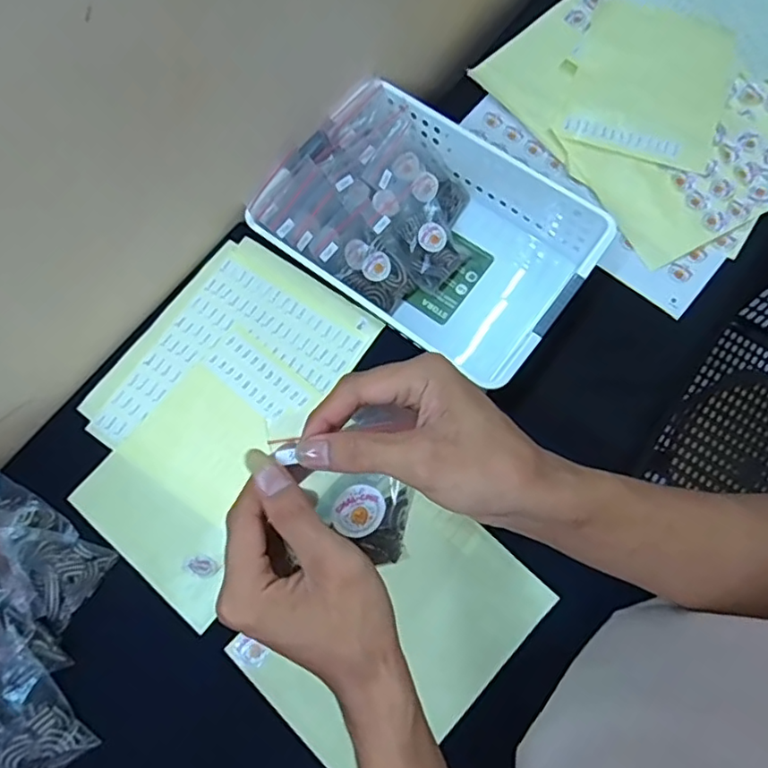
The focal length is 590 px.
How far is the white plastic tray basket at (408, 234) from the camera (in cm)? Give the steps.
Opposite edges: (308, 139), (559, 315)
True size ≈ 31.3 cm
Size in pixels = √((559 - 308)² + (315 - 139)²) = 307 px
Distance from the camera = focal length · true size / size in pixels = 590 · 31.3 / 307 = 60.2 cm
